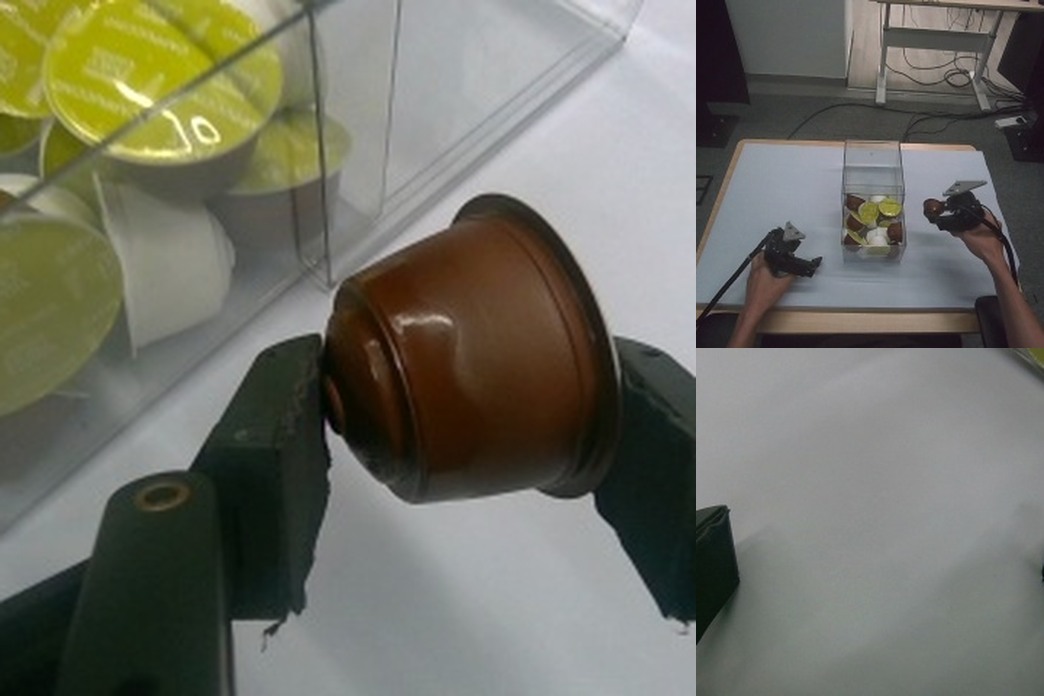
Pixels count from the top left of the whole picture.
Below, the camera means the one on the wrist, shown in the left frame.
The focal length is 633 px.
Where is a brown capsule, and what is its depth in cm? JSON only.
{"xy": [471, 355], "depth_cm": 8.4}
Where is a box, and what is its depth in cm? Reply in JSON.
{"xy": [360, 143], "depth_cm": 18.8}
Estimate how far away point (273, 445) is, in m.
0.070
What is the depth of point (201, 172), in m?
0.141
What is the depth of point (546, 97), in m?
0.268
